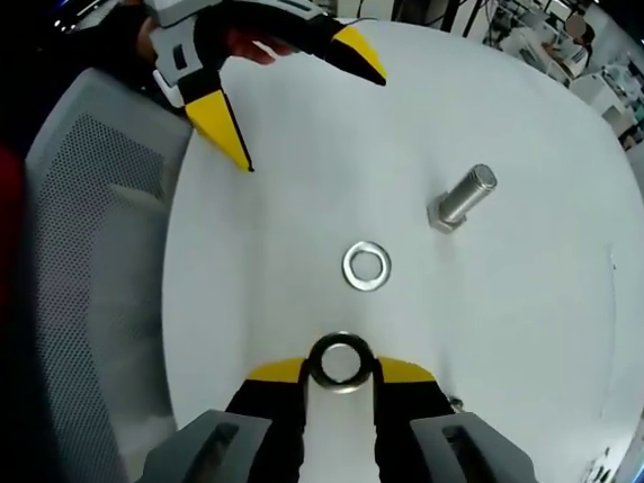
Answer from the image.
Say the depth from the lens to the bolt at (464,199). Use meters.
Around 0.13 meters

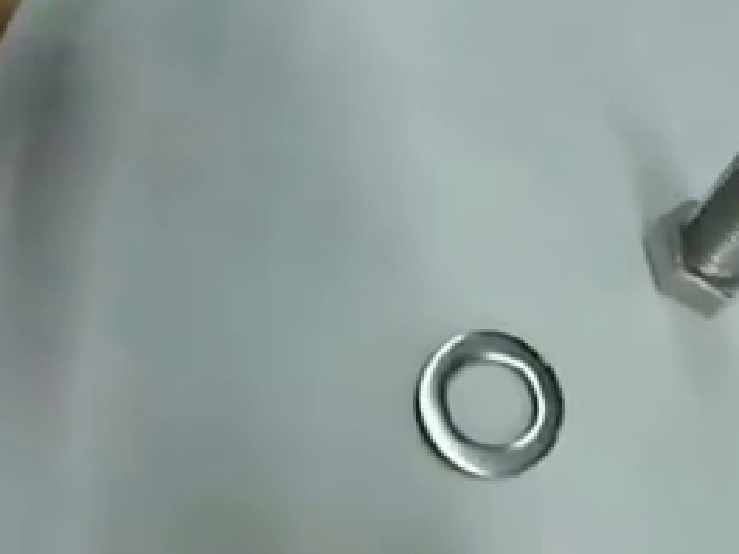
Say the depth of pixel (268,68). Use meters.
Around 0.19 meters

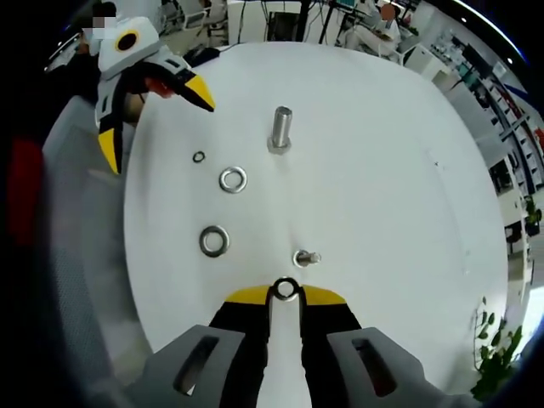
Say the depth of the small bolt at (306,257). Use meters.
Around 0.18 meters

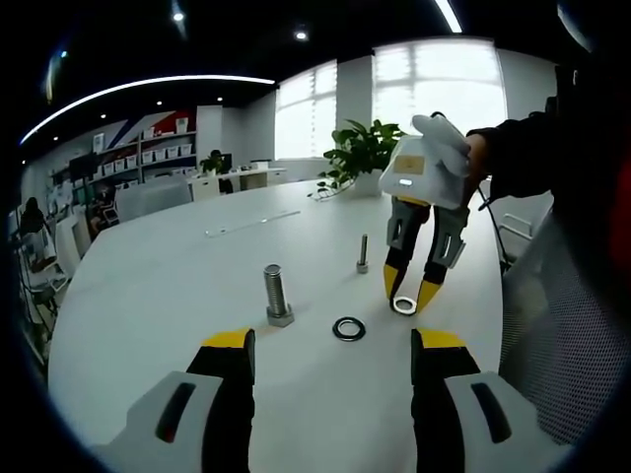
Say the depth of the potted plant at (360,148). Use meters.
Around 0.83 meters

